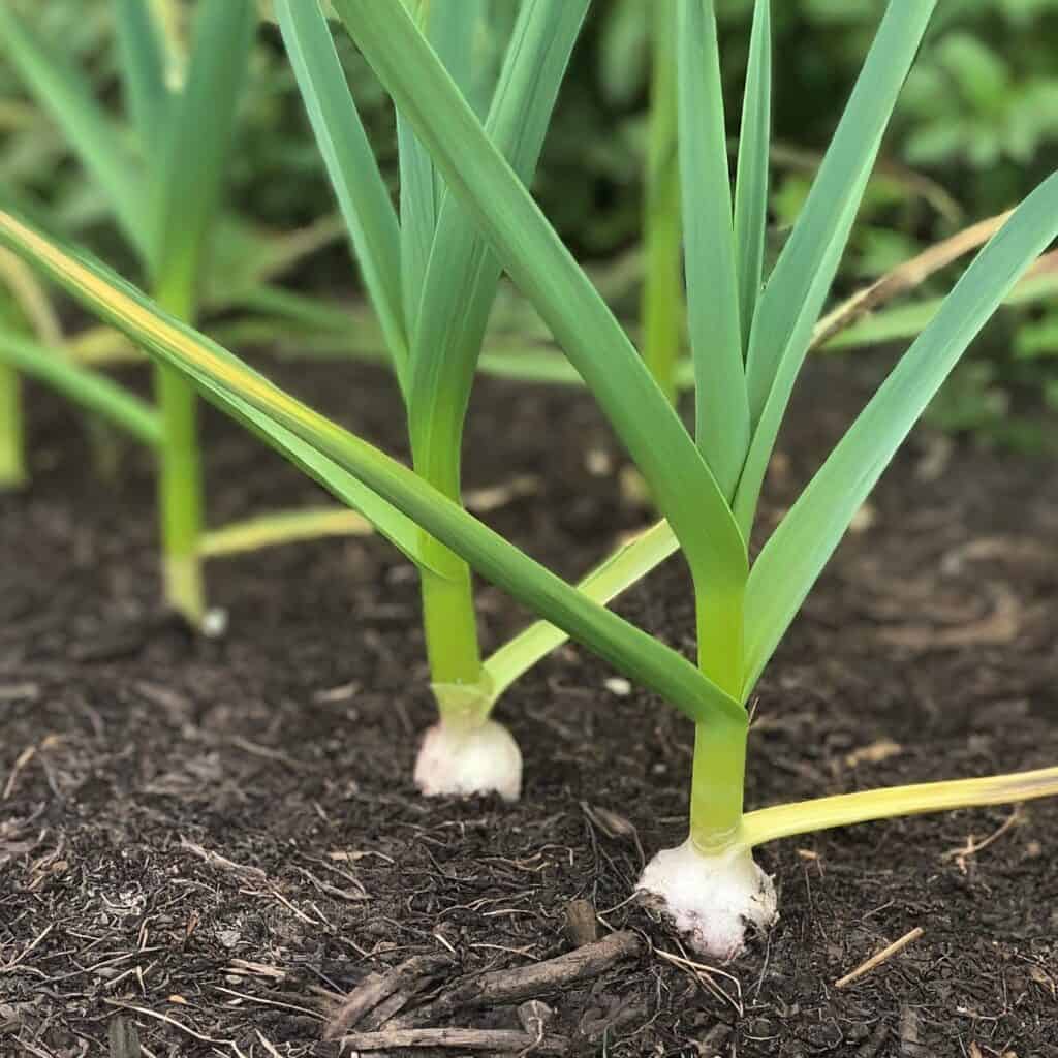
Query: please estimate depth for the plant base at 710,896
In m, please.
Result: 0.595 m
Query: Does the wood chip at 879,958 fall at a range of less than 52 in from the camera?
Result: Yes
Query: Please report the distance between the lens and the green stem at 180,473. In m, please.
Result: 0.845 m
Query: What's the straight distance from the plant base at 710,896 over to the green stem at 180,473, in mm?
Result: 352 mm
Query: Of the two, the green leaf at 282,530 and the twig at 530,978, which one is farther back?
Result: The green leaf
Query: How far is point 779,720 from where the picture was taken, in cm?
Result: 74.7 cm
